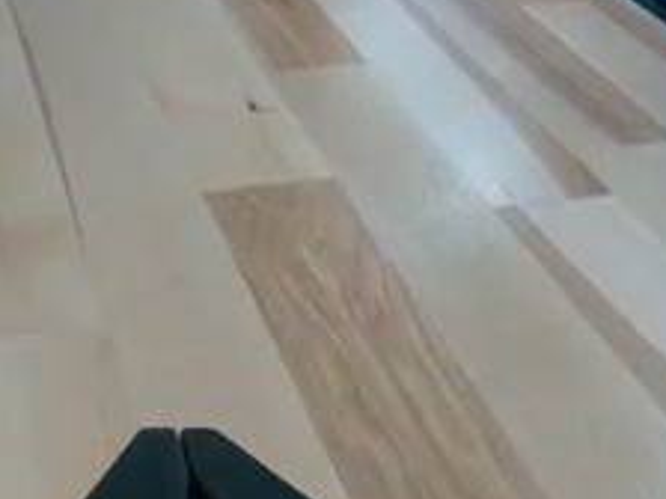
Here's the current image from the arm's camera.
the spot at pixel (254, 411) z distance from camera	26.0 cm
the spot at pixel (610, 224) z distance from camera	35.5 cm
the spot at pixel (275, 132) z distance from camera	37.3 cm
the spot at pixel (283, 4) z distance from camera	46.2 cm
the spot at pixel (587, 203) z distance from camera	36.3 cm
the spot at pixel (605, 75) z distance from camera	44.0 cm
